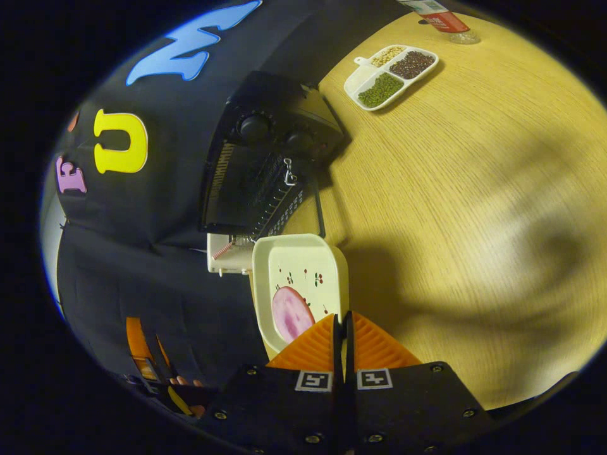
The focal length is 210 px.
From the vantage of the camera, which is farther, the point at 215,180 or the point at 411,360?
the point at 215,180

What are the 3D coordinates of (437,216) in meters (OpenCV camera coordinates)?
(0.125, -0.013, 0.160)

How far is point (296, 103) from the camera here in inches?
9.74

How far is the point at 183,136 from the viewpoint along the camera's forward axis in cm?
50.6

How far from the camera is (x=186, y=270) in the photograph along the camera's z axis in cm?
102.0

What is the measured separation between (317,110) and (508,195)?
285 millimetres

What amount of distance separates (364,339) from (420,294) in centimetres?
10.5

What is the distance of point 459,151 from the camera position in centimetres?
13.8

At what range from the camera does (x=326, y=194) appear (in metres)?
0.326

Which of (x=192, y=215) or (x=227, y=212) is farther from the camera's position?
(x=192, y=215)

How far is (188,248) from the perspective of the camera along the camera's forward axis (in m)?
0.925

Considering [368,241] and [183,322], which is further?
[183,322]

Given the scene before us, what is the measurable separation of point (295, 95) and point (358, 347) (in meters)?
0.379

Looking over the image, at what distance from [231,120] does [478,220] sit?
0.968 feet

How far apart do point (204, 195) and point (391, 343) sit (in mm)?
367

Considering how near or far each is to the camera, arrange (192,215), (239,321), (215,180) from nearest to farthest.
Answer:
1. (215,180)
2. (192,215)
3. (239,321)

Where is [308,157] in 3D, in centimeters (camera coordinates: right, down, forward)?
(0.5, -12.4, 30.0)

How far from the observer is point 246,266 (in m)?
0.591

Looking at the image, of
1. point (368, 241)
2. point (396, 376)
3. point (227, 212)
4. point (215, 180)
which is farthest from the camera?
point (227, 212)

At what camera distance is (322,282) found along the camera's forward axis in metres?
0.162

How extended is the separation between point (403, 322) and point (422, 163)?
0.198m

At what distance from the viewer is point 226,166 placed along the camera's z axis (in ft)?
0.976

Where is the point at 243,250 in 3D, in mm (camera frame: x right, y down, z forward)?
(-173, 73, 561)
